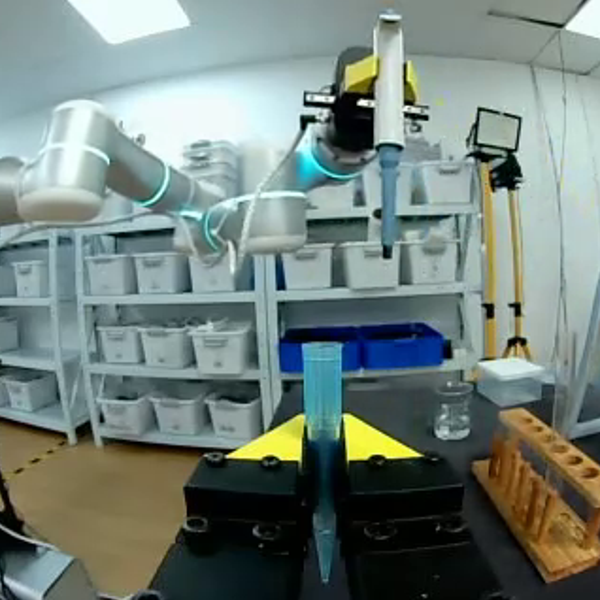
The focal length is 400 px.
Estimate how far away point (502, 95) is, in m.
2.561
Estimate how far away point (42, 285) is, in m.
2.105
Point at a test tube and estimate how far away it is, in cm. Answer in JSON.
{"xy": [325, 427], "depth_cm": 11.1}
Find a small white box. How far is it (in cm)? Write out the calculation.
Position in the image: (366, 266)
Endpoints: (344, 265), (399, 265)
Apparent size = 399 - 344 = 55 px
Actual size ~ 27.4 cm
Distance = focal length * actual size / apparent size = 400 * 27.4 / 55 = 199.3 cm
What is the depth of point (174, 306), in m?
2.518
